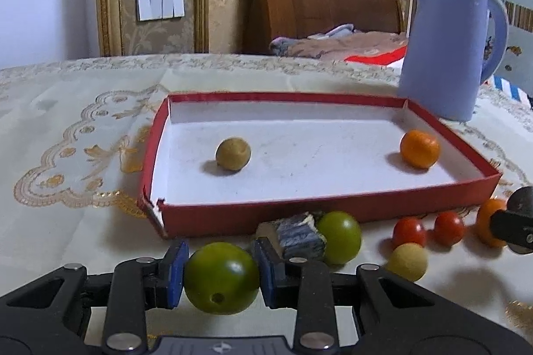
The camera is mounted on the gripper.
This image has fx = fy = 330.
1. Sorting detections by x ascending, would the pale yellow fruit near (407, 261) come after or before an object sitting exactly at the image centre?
After.
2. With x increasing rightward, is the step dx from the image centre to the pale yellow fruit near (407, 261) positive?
Yes.
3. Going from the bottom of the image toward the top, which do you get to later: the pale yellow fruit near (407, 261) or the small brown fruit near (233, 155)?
The small brown fruit.
